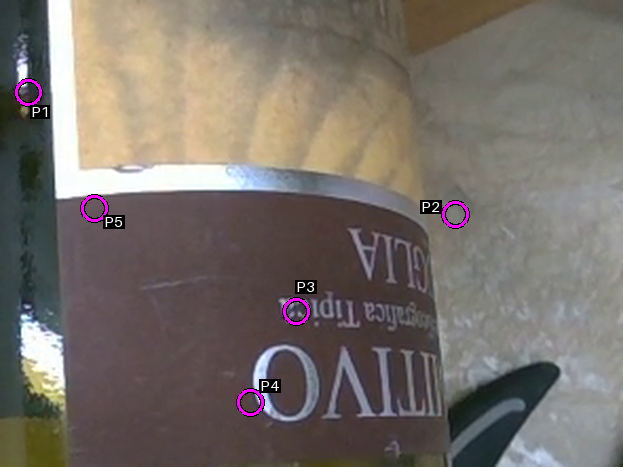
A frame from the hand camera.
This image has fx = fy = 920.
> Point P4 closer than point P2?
yes
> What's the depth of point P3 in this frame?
9.0 cm
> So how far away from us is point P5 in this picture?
8.6 cm
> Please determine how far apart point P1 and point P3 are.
3.4 cm
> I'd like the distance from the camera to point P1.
8.9 cm
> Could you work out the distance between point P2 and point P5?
14.8 cm
